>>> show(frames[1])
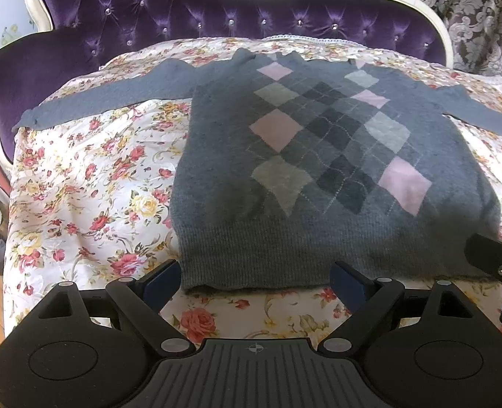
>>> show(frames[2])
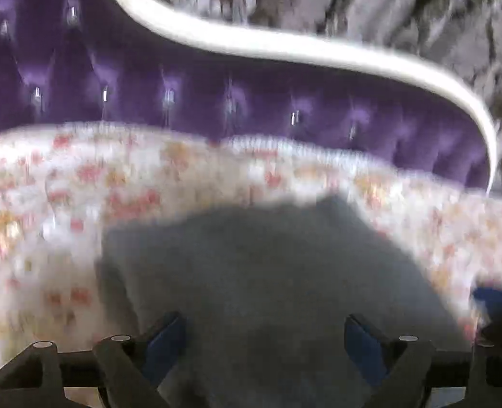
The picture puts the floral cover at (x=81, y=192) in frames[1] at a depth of 29 cm.
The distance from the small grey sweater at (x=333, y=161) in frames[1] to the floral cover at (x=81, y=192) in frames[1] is 29 cm.
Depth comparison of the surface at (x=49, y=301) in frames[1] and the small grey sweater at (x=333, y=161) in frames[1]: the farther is the small grey sweater at (x=333, y=161) in frames[1].
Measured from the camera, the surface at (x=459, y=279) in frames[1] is 17 cm away.
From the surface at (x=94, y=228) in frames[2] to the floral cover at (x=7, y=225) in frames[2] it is 7 cm.
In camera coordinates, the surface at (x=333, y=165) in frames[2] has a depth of 47 cm.
